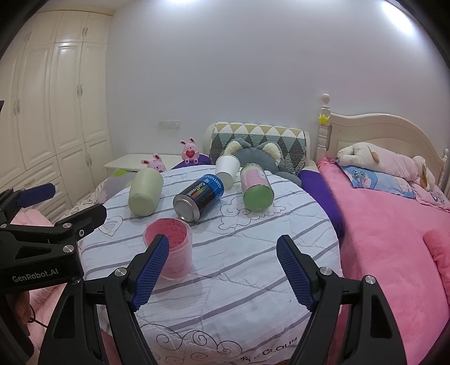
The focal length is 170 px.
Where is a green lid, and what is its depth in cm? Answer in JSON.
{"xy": [258, 196], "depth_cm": 34.8}
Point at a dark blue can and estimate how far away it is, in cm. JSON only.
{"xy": [200, 195], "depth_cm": 32.7}
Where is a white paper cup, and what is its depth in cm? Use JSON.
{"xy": [227, 165], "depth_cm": 46.3}
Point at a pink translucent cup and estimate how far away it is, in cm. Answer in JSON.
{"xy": [179, 264], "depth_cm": 20.5}
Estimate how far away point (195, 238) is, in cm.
29.6
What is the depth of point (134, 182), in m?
0.356
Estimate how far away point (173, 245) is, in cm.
20.4
